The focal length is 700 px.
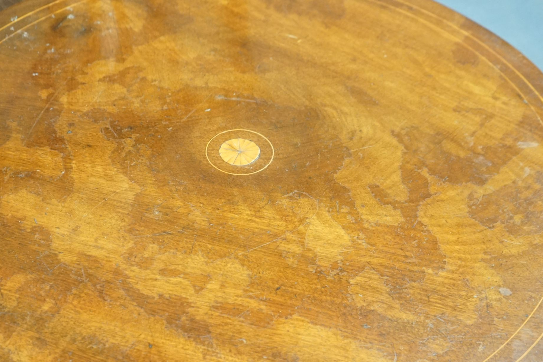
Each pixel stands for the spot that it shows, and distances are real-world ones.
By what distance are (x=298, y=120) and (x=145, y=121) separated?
21cm

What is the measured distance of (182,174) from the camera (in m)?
0.88

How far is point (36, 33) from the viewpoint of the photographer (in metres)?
1.04

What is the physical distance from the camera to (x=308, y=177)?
0.88 metres

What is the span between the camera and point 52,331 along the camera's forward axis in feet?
2.33

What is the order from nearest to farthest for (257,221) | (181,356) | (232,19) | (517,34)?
(181,356) → (257,221) → (232,19) → (517,34)

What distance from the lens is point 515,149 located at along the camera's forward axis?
93 cm

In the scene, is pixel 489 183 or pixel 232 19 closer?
pixel 489 183

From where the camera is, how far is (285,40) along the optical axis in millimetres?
1065

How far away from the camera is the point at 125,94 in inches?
38.1

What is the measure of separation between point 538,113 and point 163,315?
59 centimetres

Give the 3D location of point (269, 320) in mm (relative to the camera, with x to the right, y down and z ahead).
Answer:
(-2, 147, 734)

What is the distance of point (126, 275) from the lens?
765 millimetres

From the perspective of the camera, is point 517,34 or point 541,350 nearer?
point 541,350

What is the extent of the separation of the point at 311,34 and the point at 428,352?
1.79 feet

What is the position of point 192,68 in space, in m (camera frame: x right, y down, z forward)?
(-0.11, -0.16, 1.01)

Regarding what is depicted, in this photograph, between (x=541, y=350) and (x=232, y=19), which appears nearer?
(x=541, y=350)

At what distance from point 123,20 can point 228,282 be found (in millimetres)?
505

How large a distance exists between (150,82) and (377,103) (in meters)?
0.32

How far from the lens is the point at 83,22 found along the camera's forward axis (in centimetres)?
106

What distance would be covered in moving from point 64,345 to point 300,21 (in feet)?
2.06

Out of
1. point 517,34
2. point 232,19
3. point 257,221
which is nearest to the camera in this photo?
point 257,221

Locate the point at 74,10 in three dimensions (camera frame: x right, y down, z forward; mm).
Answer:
(-302, -260, 1081)
